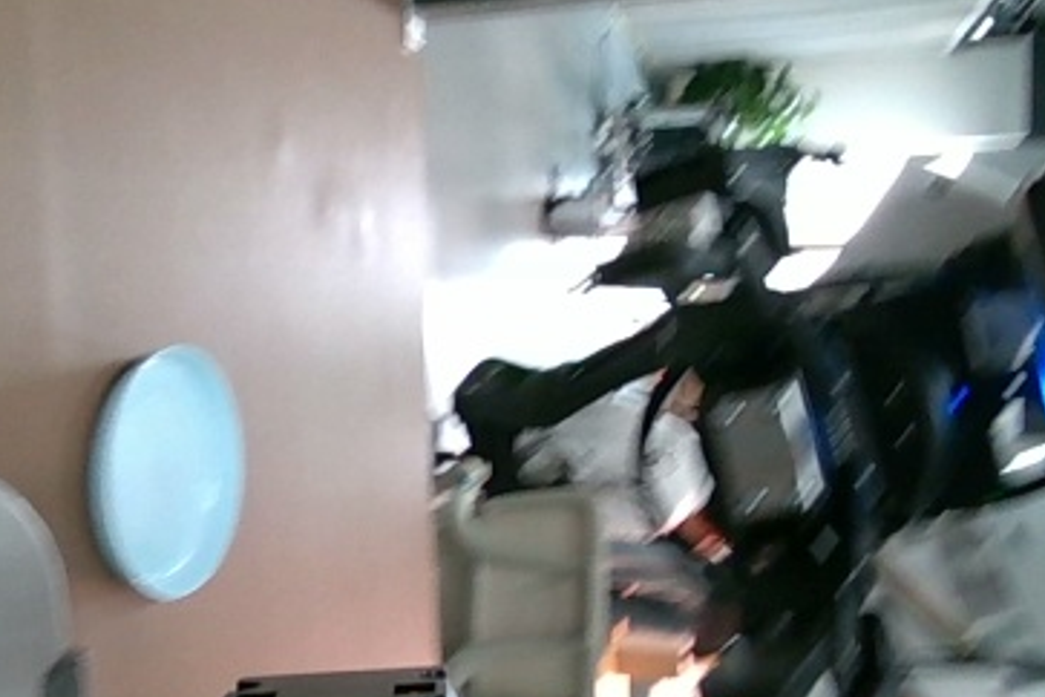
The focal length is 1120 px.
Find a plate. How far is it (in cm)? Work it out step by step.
Position in the image: (165, 465)
Edges: (165, 349), (165, 600)
Size in the image = 600 - 349 = 251 px
True size ≈ 18.5 cm
Depth = focal length × true size / size in the image = 1120 × 18.5 / 251 = 82.5 cm
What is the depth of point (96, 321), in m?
0.76
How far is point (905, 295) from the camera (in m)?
0.24
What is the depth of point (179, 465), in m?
0.85
